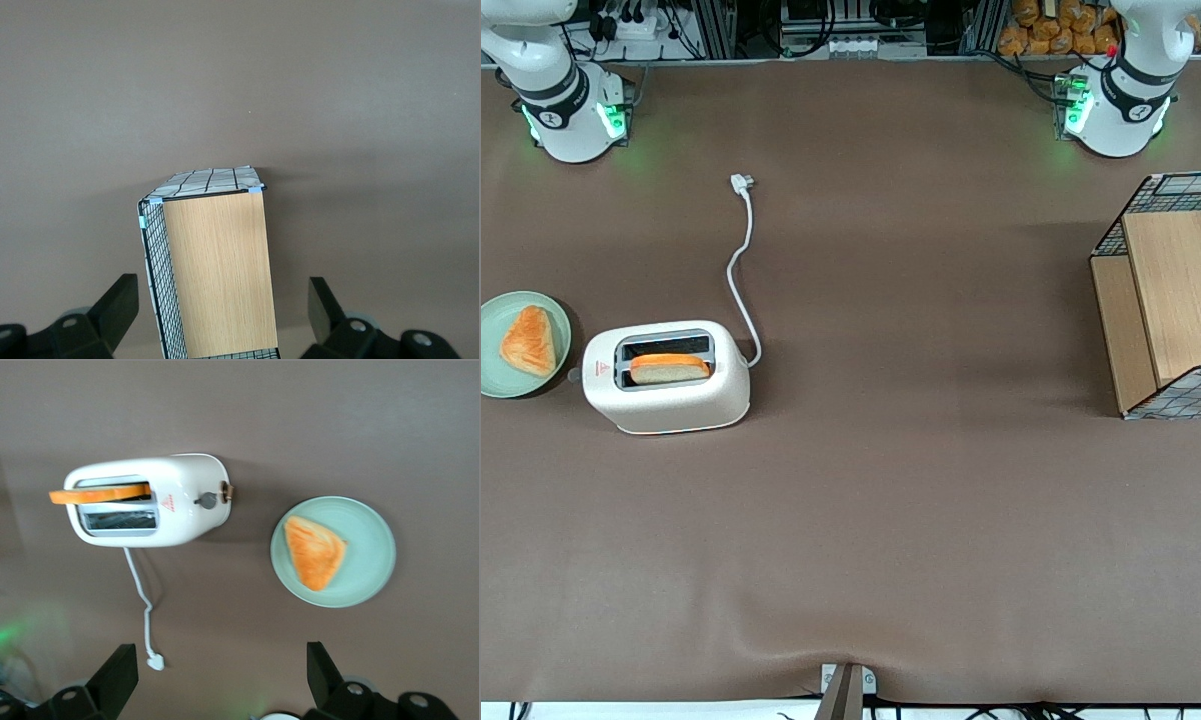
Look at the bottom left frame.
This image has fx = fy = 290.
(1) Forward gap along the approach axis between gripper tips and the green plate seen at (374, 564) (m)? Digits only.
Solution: 0.325
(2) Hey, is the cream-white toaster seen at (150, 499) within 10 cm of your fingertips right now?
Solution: no
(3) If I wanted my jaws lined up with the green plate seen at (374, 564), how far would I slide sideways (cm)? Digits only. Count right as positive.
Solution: +22.8
